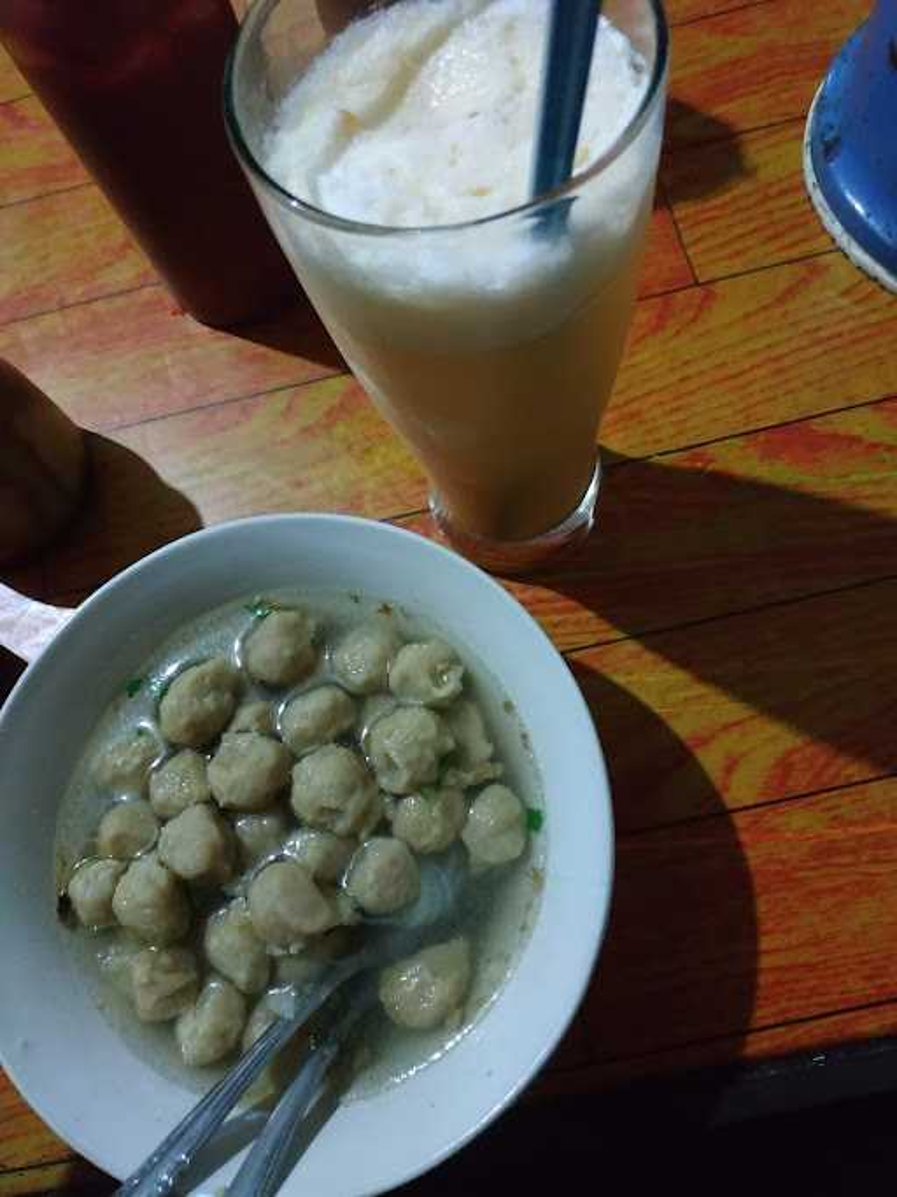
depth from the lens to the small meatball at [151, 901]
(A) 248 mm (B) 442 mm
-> B
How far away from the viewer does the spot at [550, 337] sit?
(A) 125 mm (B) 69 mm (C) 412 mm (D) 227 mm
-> C
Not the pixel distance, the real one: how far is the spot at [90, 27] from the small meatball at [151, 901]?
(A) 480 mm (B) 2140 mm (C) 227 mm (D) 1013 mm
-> C
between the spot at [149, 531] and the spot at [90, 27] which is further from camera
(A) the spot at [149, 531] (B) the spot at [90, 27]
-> A
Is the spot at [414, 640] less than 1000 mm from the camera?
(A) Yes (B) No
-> A
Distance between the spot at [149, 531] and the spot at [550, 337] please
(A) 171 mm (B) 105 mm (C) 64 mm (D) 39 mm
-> A
